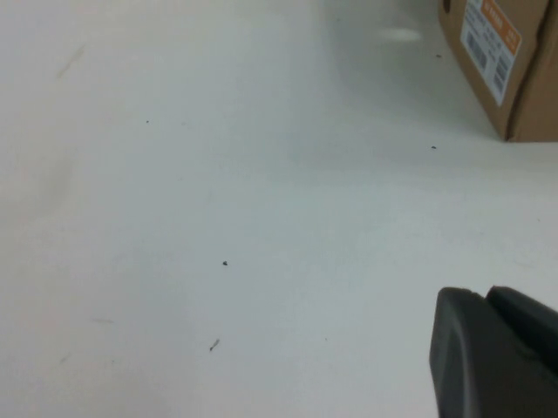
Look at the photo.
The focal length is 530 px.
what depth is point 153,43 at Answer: approximately 48.5 centimetres
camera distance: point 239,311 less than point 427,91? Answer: yes
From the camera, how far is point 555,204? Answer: approximately 31.6 centimetres
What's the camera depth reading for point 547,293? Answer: approximately 26.9 centimetres
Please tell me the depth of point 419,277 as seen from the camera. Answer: approximately 28.0 centimetres
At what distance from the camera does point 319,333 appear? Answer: approximately 25.7 centimetres
